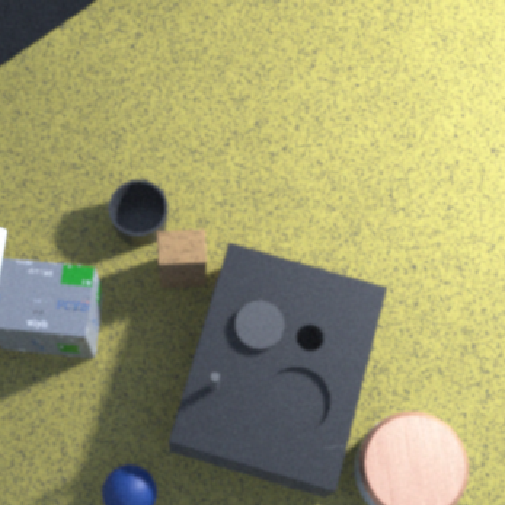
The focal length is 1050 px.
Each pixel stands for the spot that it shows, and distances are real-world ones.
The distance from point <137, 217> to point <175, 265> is 3.7 in.
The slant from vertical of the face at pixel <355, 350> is 90 degrees.
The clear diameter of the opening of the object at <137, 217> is 1.8 in.
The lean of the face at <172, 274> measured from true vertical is 0 degrees.
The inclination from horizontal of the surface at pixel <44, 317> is 0 degrees.
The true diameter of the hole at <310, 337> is 0.9 in.
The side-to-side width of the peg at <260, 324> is 1.5 in.
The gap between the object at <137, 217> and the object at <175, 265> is 0.5 in.
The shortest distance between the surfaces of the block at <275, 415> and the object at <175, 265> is 0.5 in.
